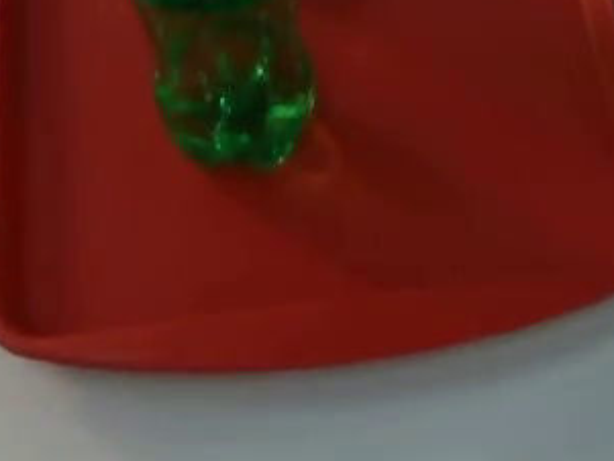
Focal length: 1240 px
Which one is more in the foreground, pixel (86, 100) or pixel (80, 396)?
pixel (80, 396)

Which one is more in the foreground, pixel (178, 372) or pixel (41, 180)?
pixel (178, 372)

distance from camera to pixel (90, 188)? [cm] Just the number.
49.7

